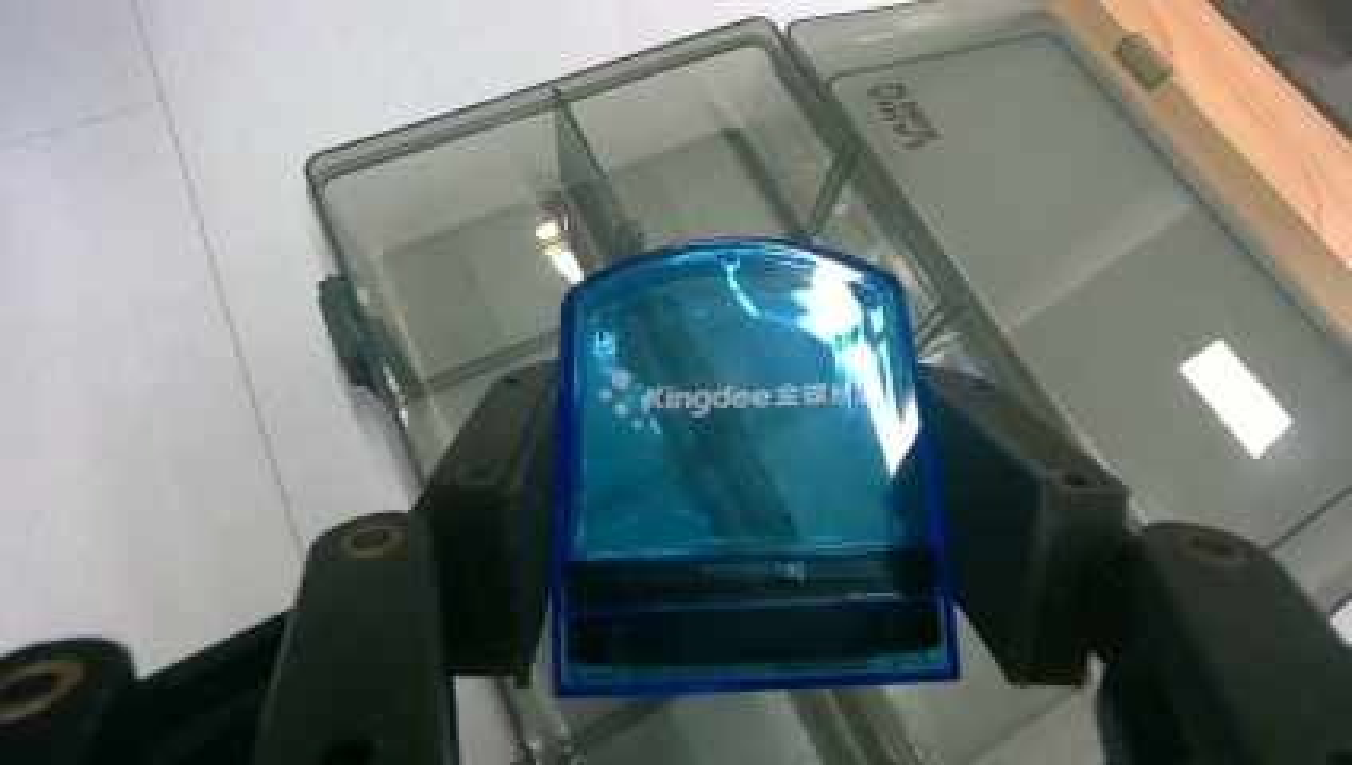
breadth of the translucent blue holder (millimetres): 43
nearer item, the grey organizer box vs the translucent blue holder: translucent blue holder
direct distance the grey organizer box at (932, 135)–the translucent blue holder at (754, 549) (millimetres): 201
